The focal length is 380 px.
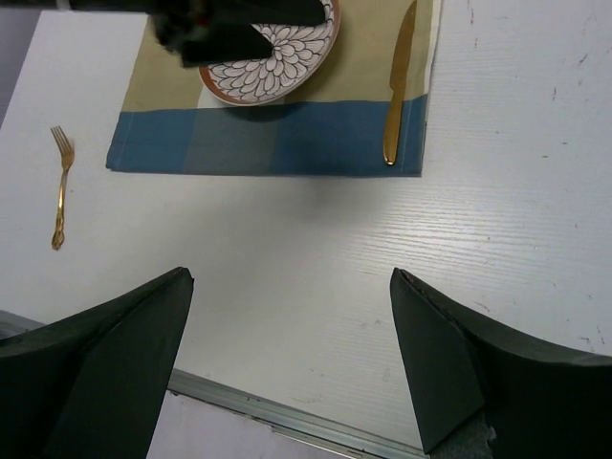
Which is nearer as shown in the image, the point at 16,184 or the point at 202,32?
the point at 202,32

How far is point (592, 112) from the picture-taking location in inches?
14.21

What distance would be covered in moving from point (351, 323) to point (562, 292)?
0.656ft

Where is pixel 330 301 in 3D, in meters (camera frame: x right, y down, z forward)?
(0.026, 0.073, 0.412)

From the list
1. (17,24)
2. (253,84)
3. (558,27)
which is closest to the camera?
(558,27)

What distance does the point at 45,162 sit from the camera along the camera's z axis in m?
0.643

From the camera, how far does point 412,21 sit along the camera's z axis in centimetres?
45.0

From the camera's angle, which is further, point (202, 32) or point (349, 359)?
point (349, 359)

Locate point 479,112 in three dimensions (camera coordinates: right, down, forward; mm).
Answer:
(186, -132, 400)

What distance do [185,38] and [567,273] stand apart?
0.371 m

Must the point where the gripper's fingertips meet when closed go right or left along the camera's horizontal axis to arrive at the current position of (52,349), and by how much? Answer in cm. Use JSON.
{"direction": "left", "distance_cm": 4.1}

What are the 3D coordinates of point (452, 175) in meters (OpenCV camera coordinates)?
(0.155, -0.063, 0.395)

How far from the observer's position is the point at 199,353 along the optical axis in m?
0.456

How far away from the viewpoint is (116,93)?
614 mm

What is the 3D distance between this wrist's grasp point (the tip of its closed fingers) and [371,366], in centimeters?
27.1

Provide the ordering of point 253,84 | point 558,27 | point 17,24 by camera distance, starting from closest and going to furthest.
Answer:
point 558,27 → point 253,84 → point 17,24

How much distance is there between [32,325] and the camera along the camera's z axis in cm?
56.9

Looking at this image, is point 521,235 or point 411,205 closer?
point 521,235

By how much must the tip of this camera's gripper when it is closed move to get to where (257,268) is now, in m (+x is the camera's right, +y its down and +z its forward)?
(-0.052, 0.023, 0.303)

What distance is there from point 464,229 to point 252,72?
0.347 m

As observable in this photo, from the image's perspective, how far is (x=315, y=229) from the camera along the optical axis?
0.437 metres

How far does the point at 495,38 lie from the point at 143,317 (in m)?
0.466

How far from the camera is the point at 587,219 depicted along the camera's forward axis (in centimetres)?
34.2

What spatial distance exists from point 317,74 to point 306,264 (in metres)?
0.246

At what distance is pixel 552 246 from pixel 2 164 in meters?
0.876

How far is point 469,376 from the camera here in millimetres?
80

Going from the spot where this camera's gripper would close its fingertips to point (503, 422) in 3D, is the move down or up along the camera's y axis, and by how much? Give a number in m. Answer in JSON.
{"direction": "down", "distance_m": 0.017}
